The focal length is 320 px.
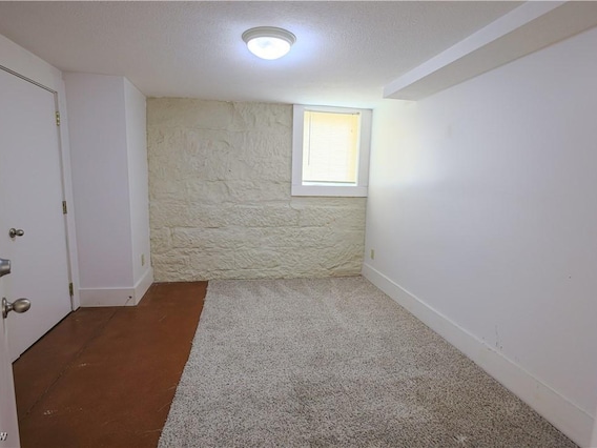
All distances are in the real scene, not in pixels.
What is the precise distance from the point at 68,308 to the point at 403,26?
335 cm

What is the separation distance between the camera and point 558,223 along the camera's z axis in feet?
5.67

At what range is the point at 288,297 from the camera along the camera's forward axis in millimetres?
3377

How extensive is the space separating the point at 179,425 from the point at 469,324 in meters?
2.00

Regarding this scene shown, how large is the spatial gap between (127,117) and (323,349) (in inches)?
102

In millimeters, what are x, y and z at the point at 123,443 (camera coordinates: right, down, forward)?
(-830, 1036, 1483)

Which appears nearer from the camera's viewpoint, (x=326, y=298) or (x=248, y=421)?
(x=248, y=421)

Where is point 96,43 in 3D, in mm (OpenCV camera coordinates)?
(-1303, -1158, 2006)

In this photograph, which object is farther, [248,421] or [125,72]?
[125,72]

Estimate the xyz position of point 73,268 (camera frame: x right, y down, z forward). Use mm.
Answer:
(-2036, 402, 2807)

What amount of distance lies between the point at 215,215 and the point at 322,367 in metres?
2.19

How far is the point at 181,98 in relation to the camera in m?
3.45

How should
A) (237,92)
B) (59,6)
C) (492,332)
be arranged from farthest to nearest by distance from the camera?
(237,92) → (492,332) → (59,6)

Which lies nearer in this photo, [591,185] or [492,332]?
[591,185]

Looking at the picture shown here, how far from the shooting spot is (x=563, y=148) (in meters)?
1.69

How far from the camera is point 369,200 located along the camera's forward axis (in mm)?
4017

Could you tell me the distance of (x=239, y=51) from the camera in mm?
2111

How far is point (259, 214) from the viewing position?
12.5 ft

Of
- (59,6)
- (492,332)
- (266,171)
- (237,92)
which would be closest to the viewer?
(59,6)

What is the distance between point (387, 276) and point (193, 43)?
285 cm

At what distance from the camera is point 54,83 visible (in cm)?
249

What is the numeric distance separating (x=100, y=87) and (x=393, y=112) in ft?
9.17

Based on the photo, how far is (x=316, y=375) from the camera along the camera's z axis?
2.05 meters
